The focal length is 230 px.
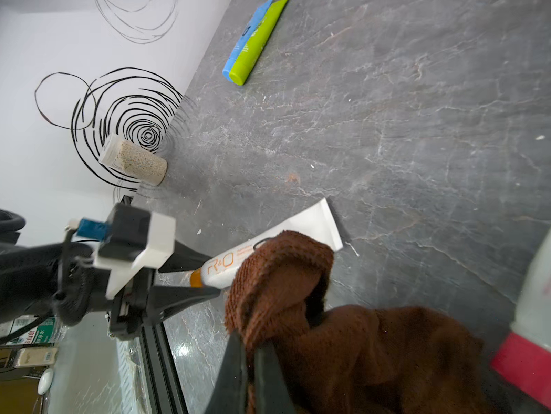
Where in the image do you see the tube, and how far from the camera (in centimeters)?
(311, 223), 22.9 centimeters

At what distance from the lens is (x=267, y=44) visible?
0.385 meters

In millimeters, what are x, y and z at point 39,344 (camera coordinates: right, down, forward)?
(-684, 373, 595)

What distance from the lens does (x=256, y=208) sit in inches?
11.24

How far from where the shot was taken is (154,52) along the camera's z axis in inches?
22.19

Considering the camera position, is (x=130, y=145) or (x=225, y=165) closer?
(x=225, y=165)

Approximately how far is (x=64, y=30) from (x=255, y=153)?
0.537 m

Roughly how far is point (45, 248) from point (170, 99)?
565 mm

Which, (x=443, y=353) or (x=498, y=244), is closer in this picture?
(x=443, y=353)

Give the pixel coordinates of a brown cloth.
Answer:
(355, 341)

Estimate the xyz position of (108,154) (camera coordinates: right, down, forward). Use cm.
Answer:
(-33.2, -9.7, 42.2)

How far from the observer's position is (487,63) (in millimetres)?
183

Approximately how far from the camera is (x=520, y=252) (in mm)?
144

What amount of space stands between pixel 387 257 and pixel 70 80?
710 millimetres

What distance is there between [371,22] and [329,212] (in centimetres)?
20.0

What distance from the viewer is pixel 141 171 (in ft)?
1.544

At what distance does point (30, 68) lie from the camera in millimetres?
440

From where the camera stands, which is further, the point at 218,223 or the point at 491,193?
the point at 218,223

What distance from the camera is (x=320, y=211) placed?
0.227 meters
